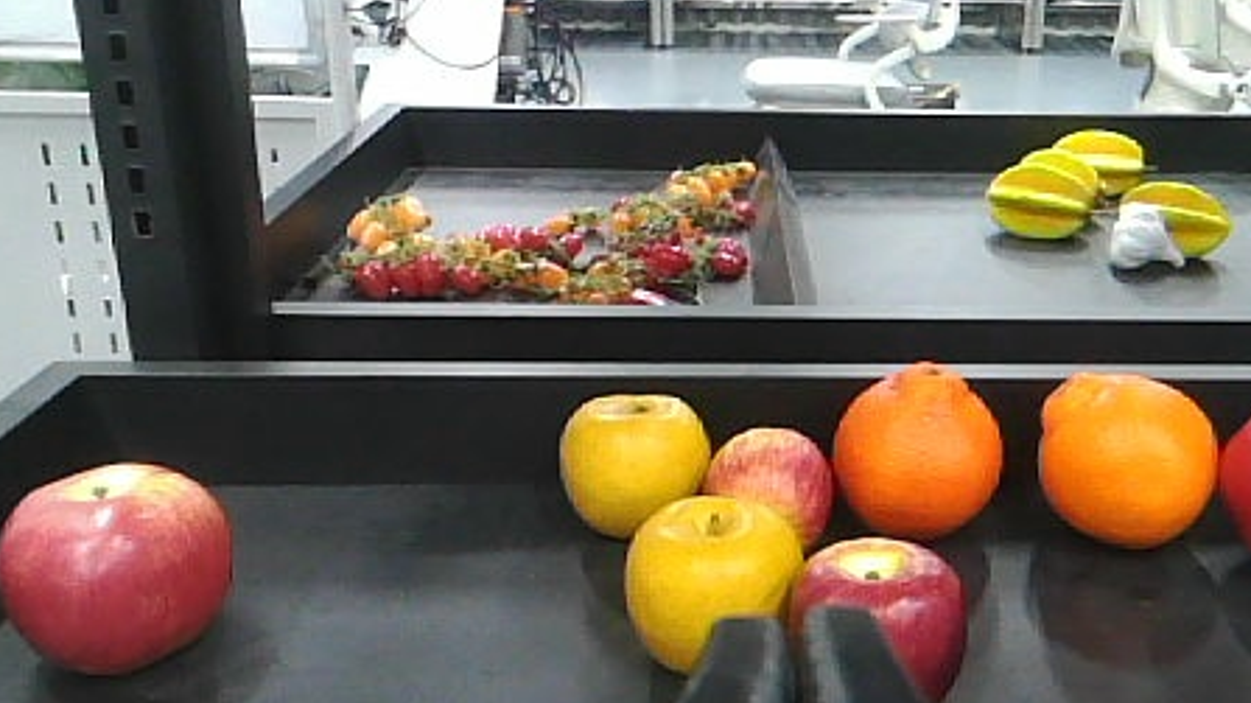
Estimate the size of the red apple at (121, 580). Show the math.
Real span ≈ 9.1 cm
Endpoints: (85, 470), (149, 662)
Apparent span = √((149 - 85)² + (662 - 470)²) = 202 px
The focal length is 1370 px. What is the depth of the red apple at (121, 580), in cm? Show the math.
Depth = focal length × real span / apparent span = 1370 × 9.1 / 202 = 61.7 cm
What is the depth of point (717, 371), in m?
0.813
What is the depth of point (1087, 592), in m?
0.723
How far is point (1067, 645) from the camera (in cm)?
67.5
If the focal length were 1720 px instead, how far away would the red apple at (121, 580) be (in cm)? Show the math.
Depth = focal length × real span / apparent span = 1720 × 9.1 / 202 = 77.5 cm
